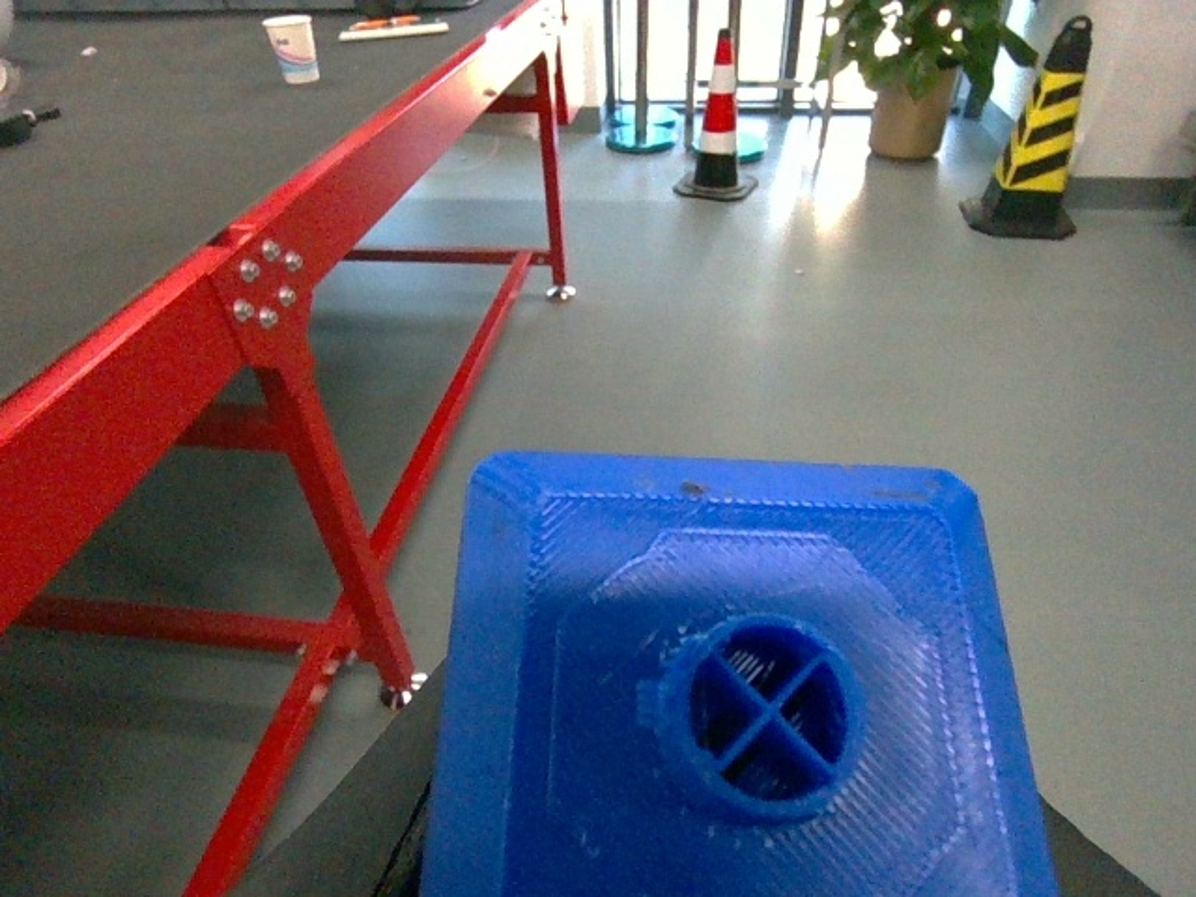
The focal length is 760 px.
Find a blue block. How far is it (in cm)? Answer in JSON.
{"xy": [733, 673], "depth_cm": 6.5}
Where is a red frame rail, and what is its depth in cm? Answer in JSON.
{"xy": [131, 393], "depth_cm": 59.6}
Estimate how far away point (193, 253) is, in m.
0.68
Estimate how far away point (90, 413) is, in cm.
55.6
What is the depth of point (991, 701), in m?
0.06
